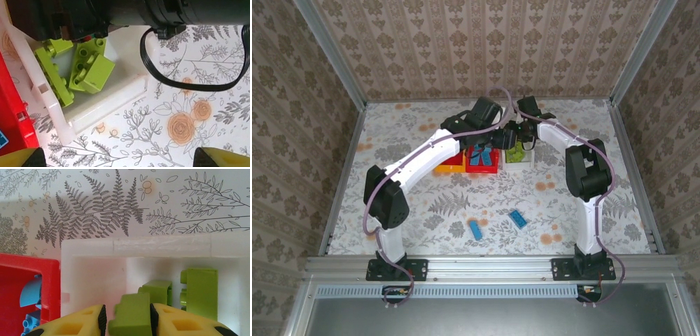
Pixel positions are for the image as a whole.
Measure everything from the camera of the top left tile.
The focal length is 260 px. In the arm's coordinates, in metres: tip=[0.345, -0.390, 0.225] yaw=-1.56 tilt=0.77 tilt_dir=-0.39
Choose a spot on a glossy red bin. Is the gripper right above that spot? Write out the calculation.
Glossy red bin: pixel (5, 79)
Spot straight below the gripper: (51, 140)
Gap right in the image ≈ -0.047 m
Gap up in the image ≈ 0.050 m
Image right, in the arm's axes = (cos(yaw), sin(yaw)) = (cos(-1.56), sin(-1.56)) = (0.011, -1.000)
Image up, in the arm's axes = (-sin(yaw), cos(yaw)) = (1.000, 0.011)
Move = gap right * image right + gap up * image up = -0.047 * (0.011, -1.000) + 0.050 * (1.000, 0.011) = (0.049, 0.048) m
Goal = tip + move = (0.345, -0.390) + (0.049, 0.048) = (0.394, -0.342) m
Distance to move = sqrt(0.049^2 + 0.048^2) = 0.069 m
Lined up (within 0.02 m)? 0.069 >= 0.02, so no
